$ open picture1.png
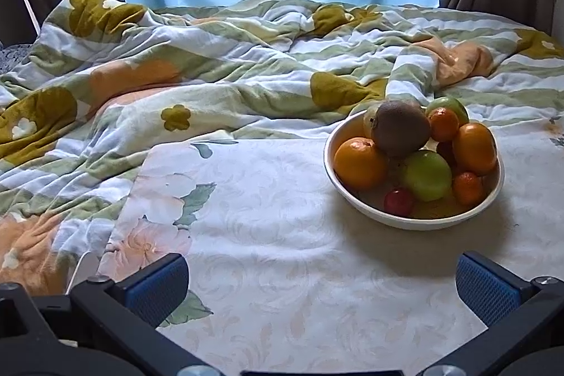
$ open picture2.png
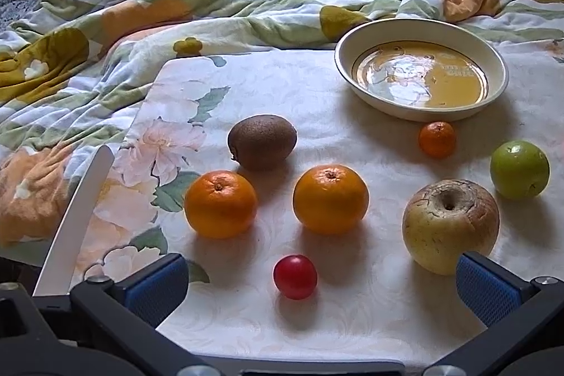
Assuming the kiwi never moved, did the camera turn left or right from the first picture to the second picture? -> Right.
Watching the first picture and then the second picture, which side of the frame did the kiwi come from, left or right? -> Right.
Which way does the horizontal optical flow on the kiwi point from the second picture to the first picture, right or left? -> Right.
